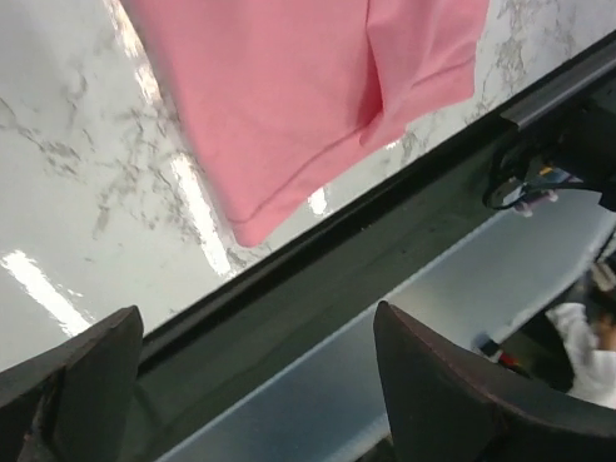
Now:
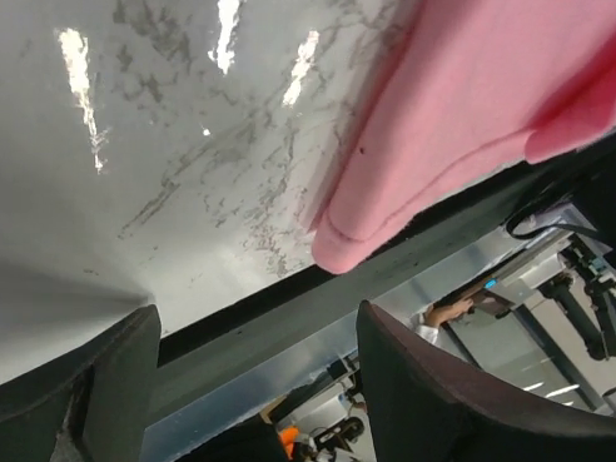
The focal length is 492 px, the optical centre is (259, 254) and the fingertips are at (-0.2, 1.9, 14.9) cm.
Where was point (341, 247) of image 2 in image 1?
[239, 229]
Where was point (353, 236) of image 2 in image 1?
[236, 219]
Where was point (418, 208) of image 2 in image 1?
[296, 196]
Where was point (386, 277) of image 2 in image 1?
[373, 266]
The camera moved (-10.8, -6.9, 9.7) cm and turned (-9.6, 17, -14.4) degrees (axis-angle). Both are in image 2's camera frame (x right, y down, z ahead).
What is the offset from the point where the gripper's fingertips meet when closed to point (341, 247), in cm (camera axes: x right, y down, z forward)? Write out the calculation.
Match in image 1: (239, 229)
Lens distortion: small
Without the rotation = (239, 229) rotated by (9.6, -17, 14.4) degrees = (104, 117)
Shift in x = 104 - 341 = -237 px
Pixels from centre = 104 - 259 = -155 px
Depth = (focal length * move right - pixels from centre * move ahead) / shift = (492 * (-10.8) - (-155) * 9.7) / (-237) = (-5313.6 - (-1503.5)) / (-237) = -3810.1 / (-237) = 16.1 cm
Right of the camera = (x - centre x) * depth / focal length = (341 - 259) * 16.1 / 492 = 2.7 cm
Down from the camera = (y - centre y) * depth / focal length = (247 - 254) * 16.1 / 492 = -0.2 cm
From the fingertips = (right, down, depth) - fingertips = (2.7, -0.2, 16.1) - (-0.2, 1.9, 14.9) = (2.9, -2.1, 1.2) cm
Is that point where the fingertips would close? no
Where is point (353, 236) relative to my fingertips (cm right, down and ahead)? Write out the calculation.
Match in image 1: (236, 219)
Lens distortion: small
Without the rotation = (236, 219) rotated by (9.6, -17, 14.4) degrees = (103, 105)
Shift in x = 103 - 353 = -250 px
Pixels from centre = 103 - 259 = -156 px
Depth = (focal length * move right - pixels from centre * move ahead) / shift = (492 * (-10.8) - (-156) * 9.7) / (-250) = (-5313.6 - (-1513.2)) / (-250) = -3800.4 / (-250) = 15.2 cm
Right of the camera = (x - centre x) * depth / focal length = (353 - 259) * 15.2 / 492 = 2.9 cm
Down from the camera = (y - centre y) * depth / focal length = (236 - 254) * 15.2 / 492 = -0.6 cm
From the fingertips = (right, down, depth) - fingertips = (2.9, -0.6, 15.2) - (-0.2, 1.9, 14.9) = (3.1, -2.5, 0.3) cm
Is that point where the fingertips would close? no
